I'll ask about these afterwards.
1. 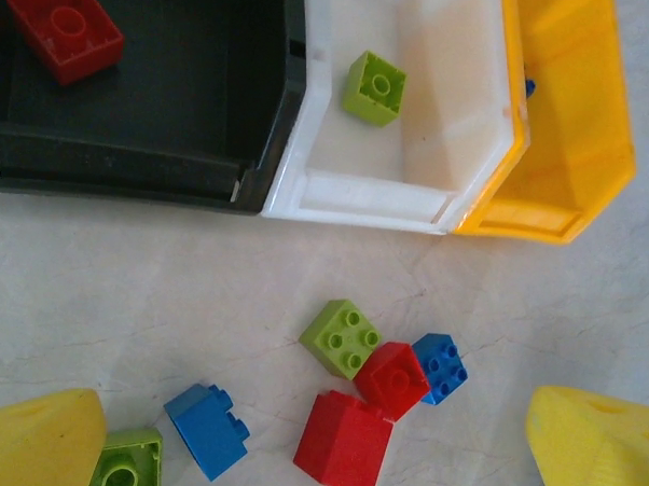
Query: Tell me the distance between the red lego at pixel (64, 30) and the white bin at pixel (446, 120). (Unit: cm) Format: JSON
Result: {"estimate_cm": 20.4}
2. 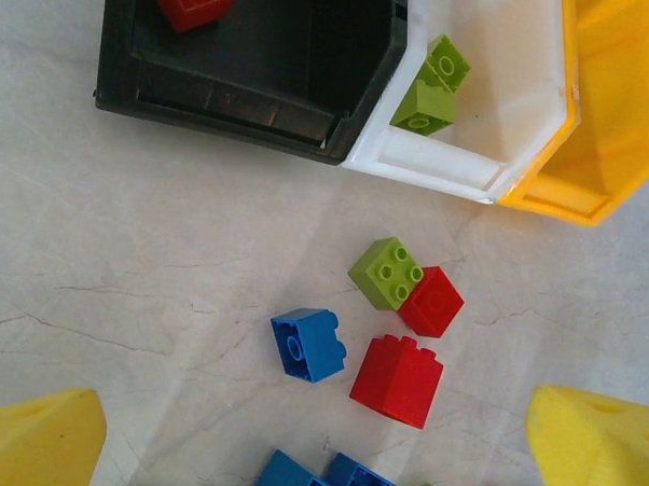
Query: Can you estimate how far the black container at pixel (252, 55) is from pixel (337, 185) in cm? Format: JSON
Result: {"estimate_cm": 8.8}
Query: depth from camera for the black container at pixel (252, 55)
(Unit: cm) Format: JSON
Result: {"estimate_cm": 23.7}
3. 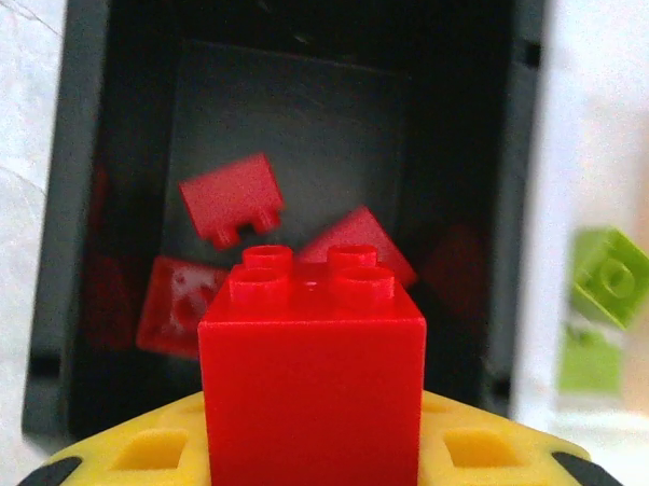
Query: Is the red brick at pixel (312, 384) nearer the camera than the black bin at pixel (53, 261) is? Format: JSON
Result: {"estimate": true}
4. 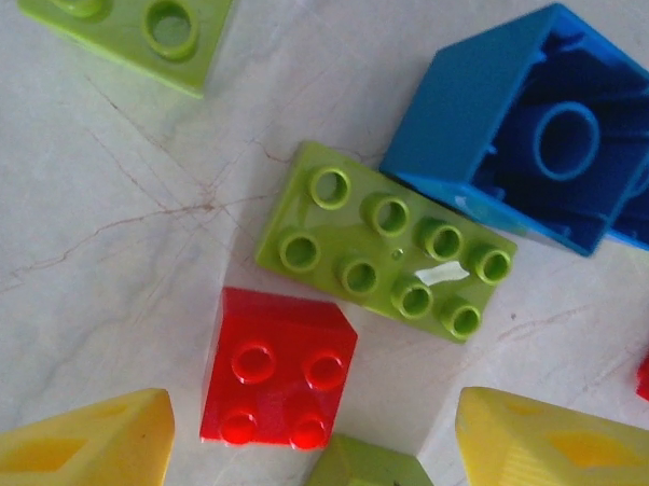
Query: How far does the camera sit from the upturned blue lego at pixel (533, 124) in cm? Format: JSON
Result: {"estimate_cm": 7.4}
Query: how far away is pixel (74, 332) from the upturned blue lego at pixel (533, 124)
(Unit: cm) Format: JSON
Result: {"estimate_cm": 10.9}
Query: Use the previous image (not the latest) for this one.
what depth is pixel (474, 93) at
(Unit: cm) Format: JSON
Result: {"estimate_cm": 12.8}
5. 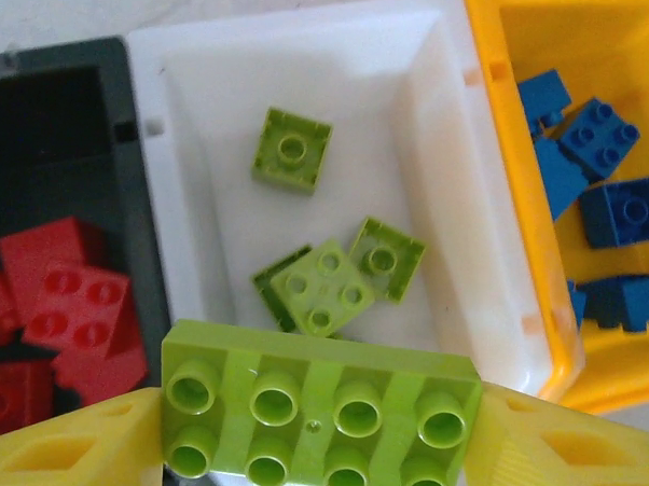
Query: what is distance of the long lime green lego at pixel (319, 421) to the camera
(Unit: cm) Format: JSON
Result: {"estimate_cm": 8.2}
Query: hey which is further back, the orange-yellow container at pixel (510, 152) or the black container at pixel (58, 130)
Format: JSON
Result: {"estimate": "black container"}
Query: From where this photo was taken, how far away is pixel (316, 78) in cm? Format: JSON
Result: {"estimate_cm": 17.9}
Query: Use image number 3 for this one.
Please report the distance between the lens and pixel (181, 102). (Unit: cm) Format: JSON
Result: {"estimate_cm": 17.0}
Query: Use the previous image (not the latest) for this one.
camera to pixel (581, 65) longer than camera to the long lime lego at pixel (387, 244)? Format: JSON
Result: {"estimate": false}
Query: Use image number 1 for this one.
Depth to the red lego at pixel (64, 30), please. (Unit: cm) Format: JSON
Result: {"estimate_cm": 18.0}
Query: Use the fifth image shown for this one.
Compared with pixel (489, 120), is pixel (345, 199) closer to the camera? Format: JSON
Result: {"estimate": false}
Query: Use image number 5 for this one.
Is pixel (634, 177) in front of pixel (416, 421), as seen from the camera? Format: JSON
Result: {"estimate": false}
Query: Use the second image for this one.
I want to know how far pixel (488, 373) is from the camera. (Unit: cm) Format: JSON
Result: {"estimate_cm": 30.8}
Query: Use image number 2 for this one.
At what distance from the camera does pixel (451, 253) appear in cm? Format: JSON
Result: {"estimate_cm": 30.2}
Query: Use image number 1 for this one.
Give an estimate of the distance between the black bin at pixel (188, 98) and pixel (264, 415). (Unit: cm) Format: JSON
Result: {"estimate_cm": 17.2}
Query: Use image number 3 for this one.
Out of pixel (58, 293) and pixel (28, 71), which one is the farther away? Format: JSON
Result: {"estimate": "pixel (28, 71)"}
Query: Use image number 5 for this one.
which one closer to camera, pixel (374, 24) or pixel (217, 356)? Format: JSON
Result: {"estimate": "pixel (217, 356)"}
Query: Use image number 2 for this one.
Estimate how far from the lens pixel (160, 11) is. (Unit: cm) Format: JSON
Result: {"estimate_cm": 21.4}
